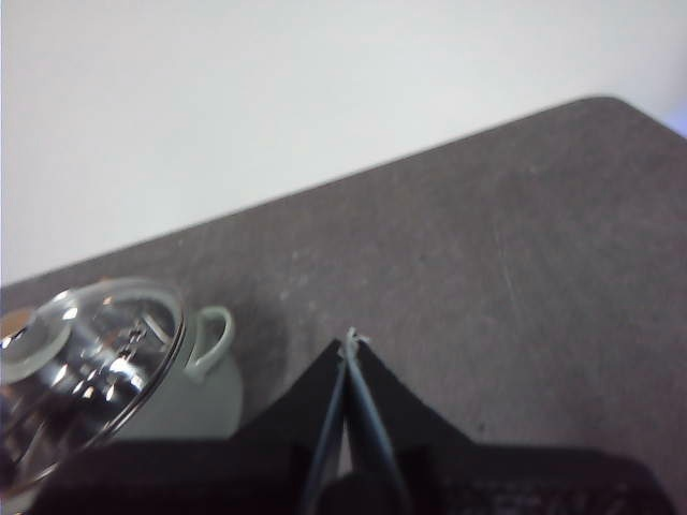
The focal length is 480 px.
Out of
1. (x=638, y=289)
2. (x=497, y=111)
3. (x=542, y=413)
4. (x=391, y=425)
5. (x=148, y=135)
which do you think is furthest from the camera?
(x=497, y=111)

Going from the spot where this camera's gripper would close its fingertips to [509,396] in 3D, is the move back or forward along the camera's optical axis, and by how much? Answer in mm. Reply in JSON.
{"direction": "forward", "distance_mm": 298}

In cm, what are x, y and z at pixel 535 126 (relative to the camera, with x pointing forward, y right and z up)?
(77.3, 29.1, 20.7)

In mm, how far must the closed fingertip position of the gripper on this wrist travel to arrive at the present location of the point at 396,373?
364

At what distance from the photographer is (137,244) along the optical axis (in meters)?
0.857

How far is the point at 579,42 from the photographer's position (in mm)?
720

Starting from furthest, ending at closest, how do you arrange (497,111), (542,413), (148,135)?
(497,111) > (148,135) > (542,413)

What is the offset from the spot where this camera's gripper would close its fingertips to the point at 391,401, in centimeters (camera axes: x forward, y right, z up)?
(-3.0, 0.7, 0.2)

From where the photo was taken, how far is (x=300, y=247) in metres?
0.697

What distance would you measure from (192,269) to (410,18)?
0.480 m

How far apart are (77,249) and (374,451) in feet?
2.928

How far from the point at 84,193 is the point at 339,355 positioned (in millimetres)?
794

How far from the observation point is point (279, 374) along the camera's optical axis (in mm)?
519

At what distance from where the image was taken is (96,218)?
2.654 ft

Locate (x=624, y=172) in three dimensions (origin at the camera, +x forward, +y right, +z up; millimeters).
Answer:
(611, 341, 105)

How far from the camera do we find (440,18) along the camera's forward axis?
0.677m

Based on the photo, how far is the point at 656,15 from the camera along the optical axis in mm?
705

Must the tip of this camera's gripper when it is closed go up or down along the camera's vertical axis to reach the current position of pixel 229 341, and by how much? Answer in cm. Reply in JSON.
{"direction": "down", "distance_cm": 4.5}

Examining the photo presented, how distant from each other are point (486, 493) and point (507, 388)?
1.326 feet

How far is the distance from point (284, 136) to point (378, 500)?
72.1 cm

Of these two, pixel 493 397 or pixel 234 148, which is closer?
pixel 493 397

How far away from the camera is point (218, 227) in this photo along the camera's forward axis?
819 mm

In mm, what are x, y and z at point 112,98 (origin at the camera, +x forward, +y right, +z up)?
(688, -339, 223)

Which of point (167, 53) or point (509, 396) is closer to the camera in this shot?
point (509, 396)

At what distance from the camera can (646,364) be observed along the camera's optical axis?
1.335 ft

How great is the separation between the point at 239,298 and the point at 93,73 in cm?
36.8
